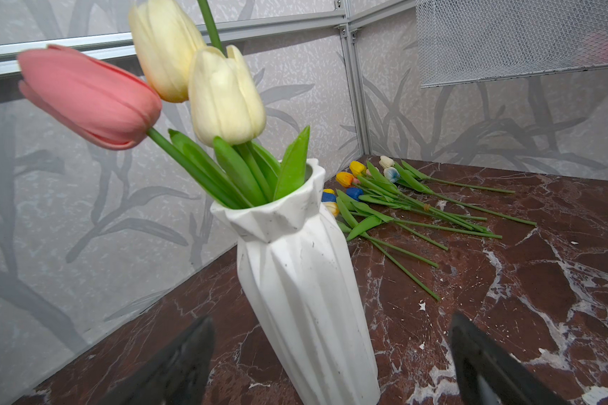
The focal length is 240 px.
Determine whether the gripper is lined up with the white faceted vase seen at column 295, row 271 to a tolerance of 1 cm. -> No.
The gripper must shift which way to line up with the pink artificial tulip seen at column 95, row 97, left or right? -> Left.
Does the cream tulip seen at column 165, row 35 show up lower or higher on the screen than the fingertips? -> Higher.
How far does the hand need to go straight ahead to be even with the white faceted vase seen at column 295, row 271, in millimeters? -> 45 mm.
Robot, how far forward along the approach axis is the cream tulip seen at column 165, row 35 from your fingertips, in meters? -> 0.066 m.
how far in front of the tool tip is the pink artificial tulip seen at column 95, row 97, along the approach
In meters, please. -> 0.044 m.
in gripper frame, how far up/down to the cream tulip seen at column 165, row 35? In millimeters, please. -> 99 mm up.
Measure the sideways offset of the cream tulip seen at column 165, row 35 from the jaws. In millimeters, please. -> 73 mm to the left.
